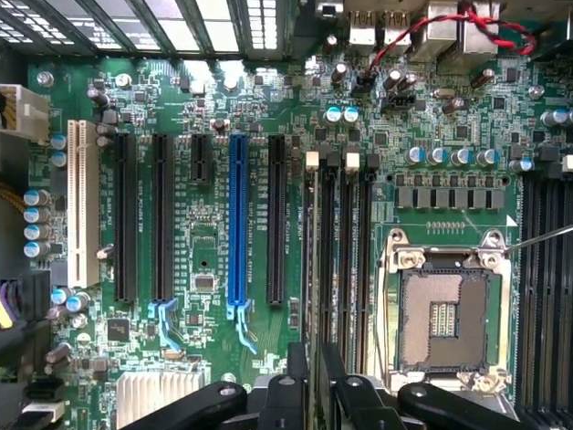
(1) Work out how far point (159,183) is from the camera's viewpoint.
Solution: ~18.8 centimeters.
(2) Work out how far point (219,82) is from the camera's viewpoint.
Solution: ~19.8 centimeters.
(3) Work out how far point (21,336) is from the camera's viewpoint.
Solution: ~14.3 centimeters.
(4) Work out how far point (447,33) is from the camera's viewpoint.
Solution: ~17.2 centimeters.
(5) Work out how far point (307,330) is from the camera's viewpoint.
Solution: ~20.0 centimeters.
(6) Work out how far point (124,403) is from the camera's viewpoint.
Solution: ~19.1 centimeters.
